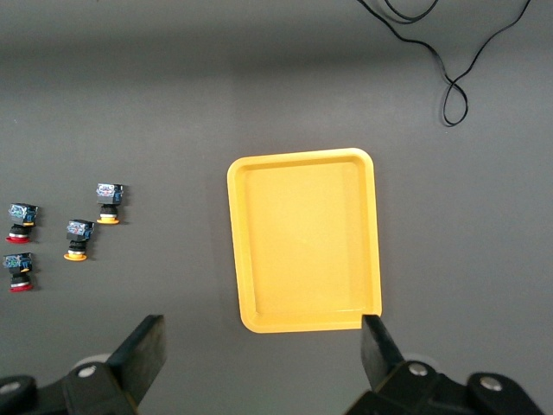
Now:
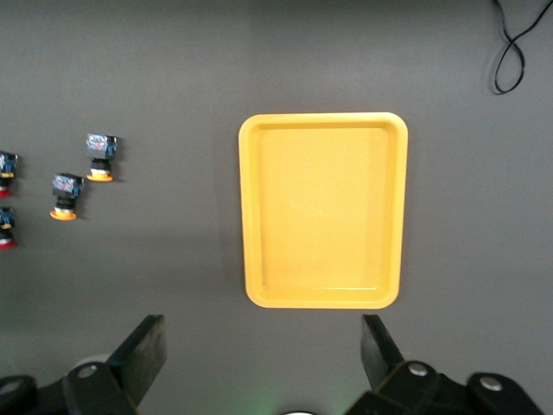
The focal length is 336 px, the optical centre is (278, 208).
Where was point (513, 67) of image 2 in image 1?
[458, 103]
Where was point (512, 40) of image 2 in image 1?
[453, 81]
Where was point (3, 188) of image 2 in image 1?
[24, 236]
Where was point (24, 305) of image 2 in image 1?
[37, 345]
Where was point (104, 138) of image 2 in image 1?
[112, 186]
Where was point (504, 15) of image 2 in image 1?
[443, 62]
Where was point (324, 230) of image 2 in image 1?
[309, 256]
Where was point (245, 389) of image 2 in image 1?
out of view
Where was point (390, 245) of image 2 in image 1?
[370, 266]
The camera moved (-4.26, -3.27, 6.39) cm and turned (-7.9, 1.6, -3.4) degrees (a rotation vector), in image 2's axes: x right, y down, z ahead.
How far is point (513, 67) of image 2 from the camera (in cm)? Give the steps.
Match in image 1: (458, 103)
Lens distortion: small
With the camera's turn undone = (458, 103) rotated by (7.9, -1.6, 3.4) degrees = (463, 63)
Disparity in x = 463 - 513 = -50 px
Pixels from centre = 463 - 278 = 185 px
Depth = (focal length * move right - pixels from centre * move ahead) / disparity = (336 * (-4.26) - 185 * 6.39) / (-50) = (-1431.36 - 1182.15) / (-50) = -2613.51 / (-50) = 52.3 cm
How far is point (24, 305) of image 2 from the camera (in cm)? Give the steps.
Match in image 1: (37, 345)
Lens distortion: small
With the camera's turn undone = (37, 345) rotated by (7.9, -1.6, 3.4) degrees = (27, 282)
Disparity in y = 282 - 305 = -23 px
Pixels from centre = 282 - 208 = 74 px
Depth = (focal length * move down - pixels from centre * move ahead) / disparity = (336 * (-3.27) - 74 * 6.39) / (-23) = (-1098.72 - 472.86) / (-23) = -1571.58 / (-23) = 68.3 cm
